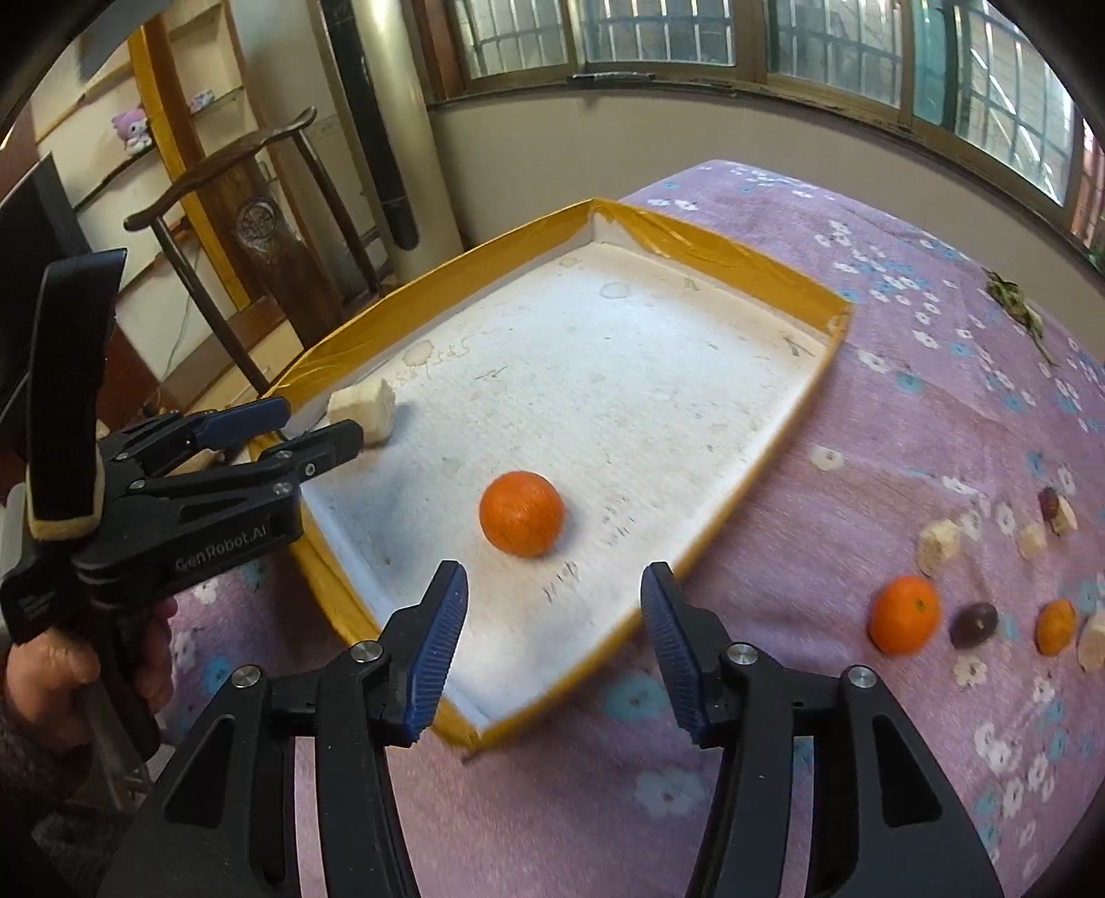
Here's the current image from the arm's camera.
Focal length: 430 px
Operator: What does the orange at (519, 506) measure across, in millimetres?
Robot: Roughly 34 millimetres.
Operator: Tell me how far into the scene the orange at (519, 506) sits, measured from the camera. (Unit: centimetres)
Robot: Roughly 16.1 centimetres.
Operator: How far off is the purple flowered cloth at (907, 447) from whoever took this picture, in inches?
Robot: Roughly 7.2 inches.
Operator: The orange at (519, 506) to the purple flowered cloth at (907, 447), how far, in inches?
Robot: Roughly 8.8 inches.
